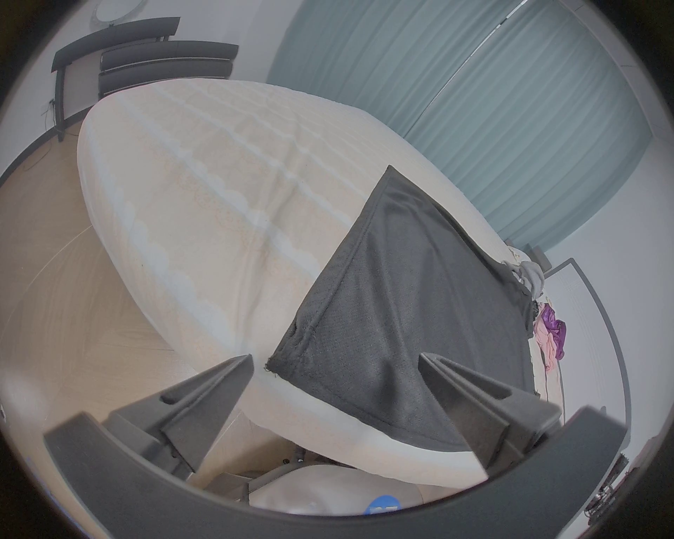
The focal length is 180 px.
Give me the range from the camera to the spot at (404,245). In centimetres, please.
21.2 centimetres
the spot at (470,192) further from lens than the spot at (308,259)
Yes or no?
yes
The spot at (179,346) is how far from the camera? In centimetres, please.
9.5 centimetres
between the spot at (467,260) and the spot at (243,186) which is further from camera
the spot at (467,260)
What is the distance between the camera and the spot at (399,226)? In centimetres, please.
23.3 centimetres
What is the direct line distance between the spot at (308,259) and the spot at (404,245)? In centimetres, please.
12.7 centimetres
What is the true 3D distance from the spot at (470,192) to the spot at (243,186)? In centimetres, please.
174.5 centimetres
